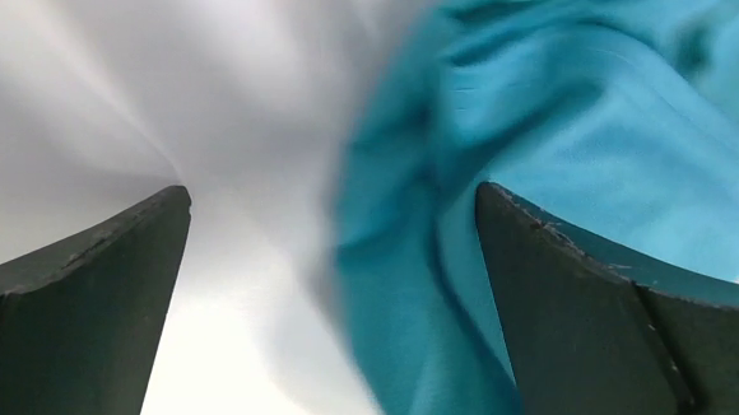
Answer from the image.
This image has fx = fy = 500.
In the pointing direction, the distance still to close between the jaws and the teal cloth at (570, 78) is 1.2 in.
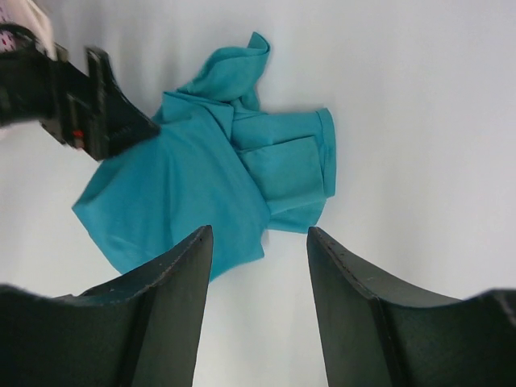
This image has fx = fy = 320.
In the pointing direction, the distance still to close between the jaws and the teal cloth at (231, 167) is 6.7 in.
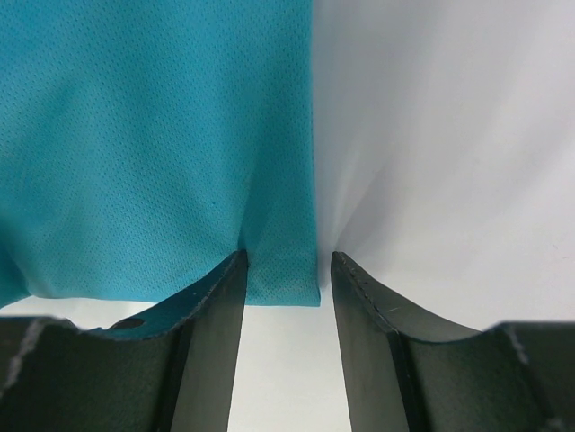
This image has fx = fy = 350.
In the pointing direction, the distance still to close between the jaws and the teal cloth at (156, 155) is 0.7 in.
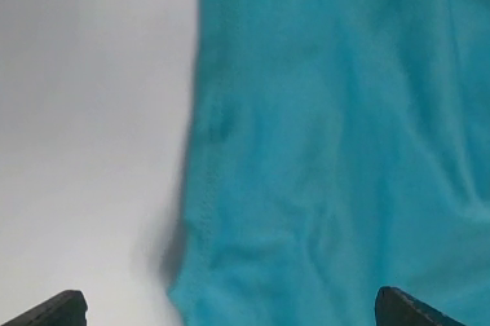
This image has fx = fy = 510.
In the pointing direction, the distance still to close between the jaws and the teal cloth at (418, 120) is 5.0 in.
